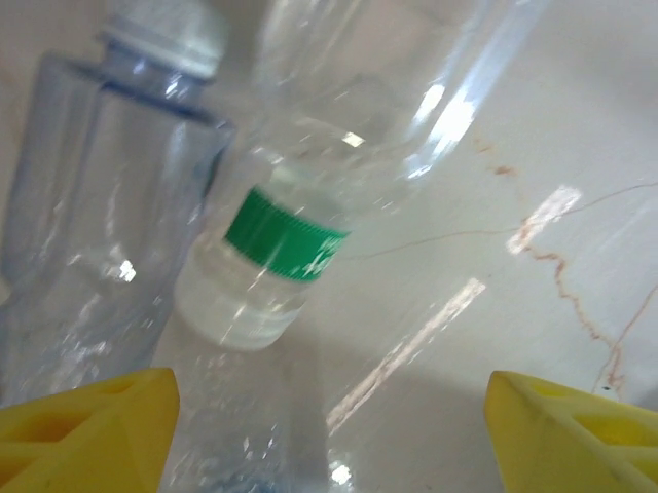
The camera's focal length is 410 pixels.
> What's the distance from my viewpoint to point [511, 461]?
8.3cm
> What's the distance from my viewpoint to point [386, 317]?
16.1cm
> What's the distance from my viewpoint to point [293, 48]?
13.8cm
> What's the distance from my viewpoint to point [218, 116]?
14.9cm
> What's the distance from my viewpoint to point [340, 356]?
16.9cm
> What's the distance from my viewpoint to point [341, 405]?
17.6cm
